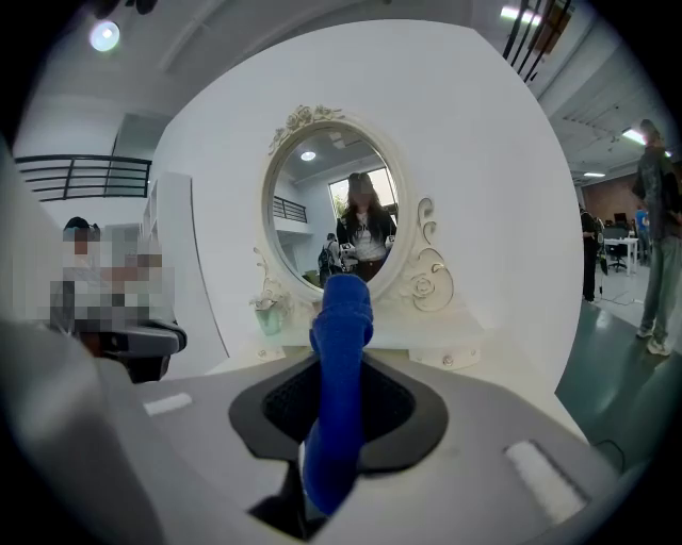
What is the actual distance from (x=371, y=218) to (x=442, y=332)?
1.200 ft

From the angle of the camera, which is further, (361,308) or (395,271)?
(395,271)

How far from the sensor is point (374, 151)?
415 millimetres

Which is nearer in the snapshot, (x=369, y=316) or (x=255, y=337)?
(x=369, y=316)

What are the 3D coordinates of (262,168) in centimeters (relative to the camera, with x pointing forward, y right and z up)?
(50.8, -29.2, 38.4)

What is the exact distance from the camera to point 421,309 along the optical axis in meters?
0.419

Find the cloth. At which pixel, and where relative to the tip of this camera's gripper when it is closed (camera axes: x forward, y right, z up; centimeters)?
(339, 362), offset (-2.9, 0.6, 0.5)

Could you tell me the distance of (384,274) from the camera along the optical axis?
0.440 meters

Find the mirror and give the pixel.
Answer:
(333, 218)

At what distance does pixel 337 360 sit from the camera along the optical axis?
79 mm

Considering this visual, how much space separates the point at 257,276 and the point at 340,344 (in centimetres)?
70.3

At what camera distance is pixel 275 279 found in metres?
0.568

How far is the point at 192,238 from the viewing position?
33.65 inches

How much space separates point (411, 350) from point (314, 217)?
0.489m

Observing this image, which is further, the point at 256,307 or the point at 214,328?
the point at 214,328

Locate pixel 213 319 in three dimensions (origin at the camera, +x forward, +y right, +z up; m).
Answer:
(0.918, -0.877, -0.334)

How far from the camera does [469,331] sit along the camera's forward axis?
0.299 meters

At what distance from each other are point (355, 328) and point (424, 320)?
0.399 meters

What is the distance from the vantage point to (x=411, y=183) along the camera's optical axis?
1.222ft
